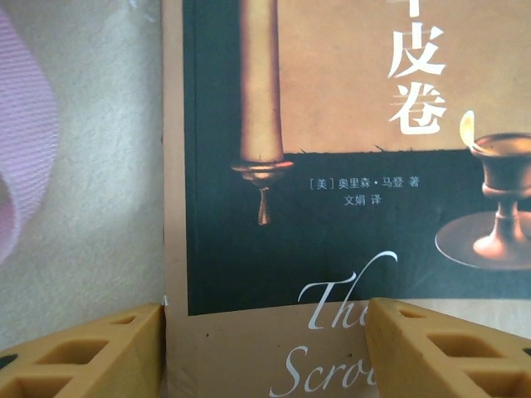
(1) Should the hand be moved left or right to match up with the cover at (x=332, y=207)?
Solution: Hmm, right.
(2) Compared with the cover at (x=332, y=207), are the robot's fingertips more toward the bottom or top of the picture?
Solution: The robot's fingertips are closer to the bottom edge than the cover at (x=332, y=207).
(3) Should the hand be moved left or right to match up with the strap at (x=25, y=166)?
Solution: Hmm, left.
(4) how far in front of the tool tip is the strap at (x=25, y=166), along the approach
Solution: Approximately 11mm.
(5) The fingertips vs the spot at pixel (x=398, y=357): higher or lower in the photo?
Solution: In the photo, the fingertips appear higher than the spot at pixel (x=398, y=357).
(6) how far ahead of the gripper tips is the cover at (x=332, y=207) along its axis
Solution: 12mm in the pointing direction.
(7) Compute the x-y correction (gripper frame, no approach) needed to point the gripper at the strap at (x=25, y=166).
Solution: Go 64mm to the left and 42mm up.
